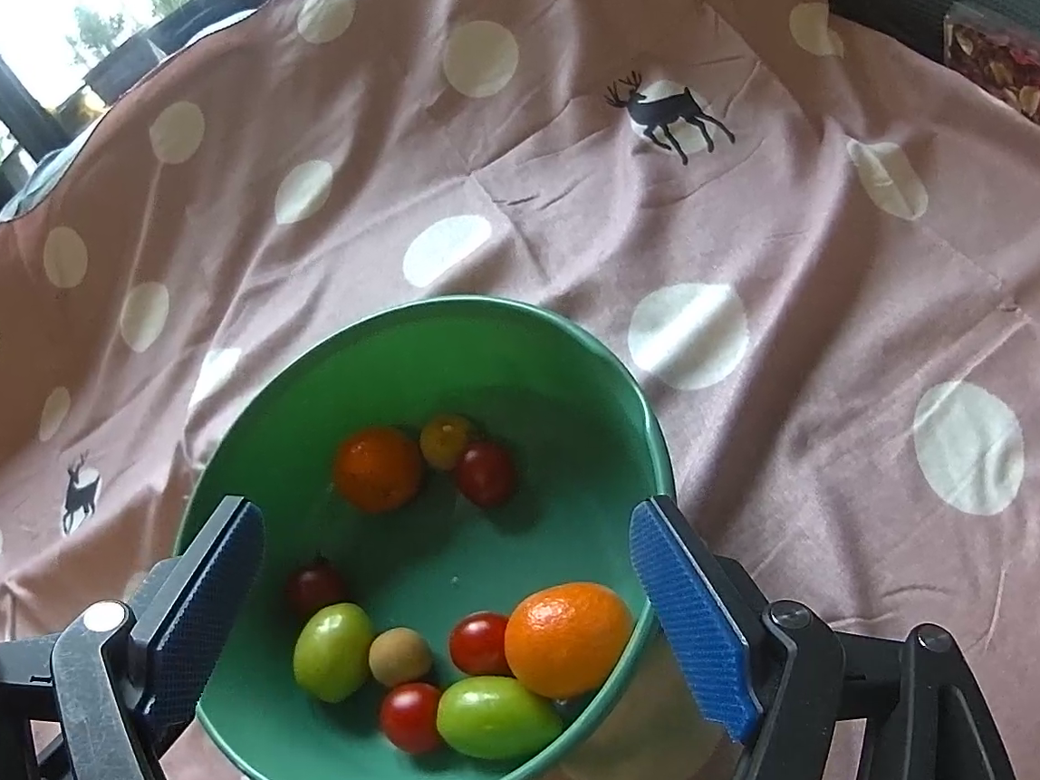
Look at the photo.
Input: Scanning the photo from top to bottom, which of the red tomato at pixel x=410, y=706 or the dark tomato at pixel x=315, y=587 would you reach last?
Output: The red tomato
Input: Measuring in pixels up from the bottom edge of the photo, is the red tomato at pixel x=410, y=706 at a greater height than the dark tomato at pixel x=315, y=587?
Output: No
